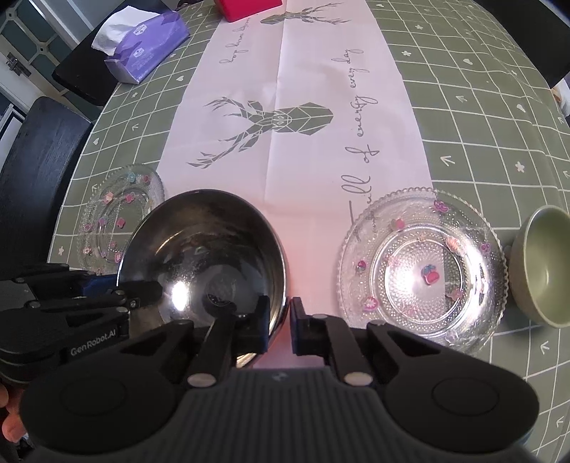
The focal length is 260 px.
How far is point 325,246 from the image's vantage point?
0.221 meters

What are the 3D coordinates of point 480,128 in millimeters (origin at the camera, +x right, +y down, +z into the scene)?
(226, -127, 220)

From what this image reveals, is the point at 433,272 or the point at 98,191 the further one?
the point at 98,191

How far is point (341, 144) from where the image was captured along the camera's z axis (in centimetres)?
24.8

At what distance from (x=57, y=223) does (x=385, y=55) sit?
1.807 ft

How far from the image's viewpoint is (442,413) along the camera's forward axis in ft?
0.128

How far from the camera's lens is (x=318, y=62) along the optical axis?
0.968 feet

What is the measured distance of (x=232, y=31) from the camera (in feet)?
1.232

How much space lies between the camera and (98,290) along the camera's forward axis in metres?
0.158

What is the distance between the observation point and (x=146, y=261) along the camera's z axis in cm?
17.5

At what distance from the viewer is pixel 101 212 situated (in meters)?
0.297

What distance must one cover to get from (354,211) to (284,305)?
12.0 centimetres

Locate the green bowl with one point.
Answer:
(545, 274)

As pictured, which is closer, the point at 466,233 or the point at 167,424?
the point at 167,424

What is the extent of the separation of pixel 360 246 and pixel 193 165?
0.197 meters

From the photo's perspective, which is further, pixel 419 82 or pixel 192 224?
pixel 419 82

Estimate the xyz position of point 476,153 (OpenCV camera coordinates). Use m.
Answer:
(0.206, -0.091, 0.213)

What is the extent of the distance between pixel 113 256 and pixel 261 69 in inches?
12.15
